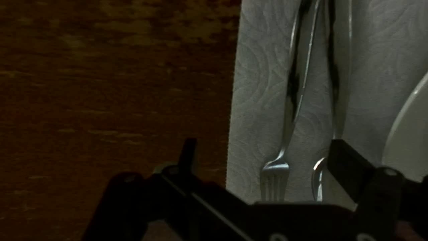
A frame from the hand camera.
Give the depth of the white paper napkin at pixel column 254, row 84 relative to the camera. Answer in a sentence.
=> The white paper napkin at pixel column 254, row 84 has a depth from the camera of 170 millimetres.
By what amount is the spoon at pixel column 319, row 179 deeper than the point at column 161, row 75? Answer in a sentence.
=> The range offset of the spoon at pixel column 319, row 179 beyond the point at column 161, row 75 is 41 millimetres.
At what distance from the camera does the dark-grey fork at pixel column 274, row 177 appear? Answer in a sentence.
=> Relative to the camera, the dark-grey fork at pixel column 274, row 177 sits at a depth of 212 millimetres.
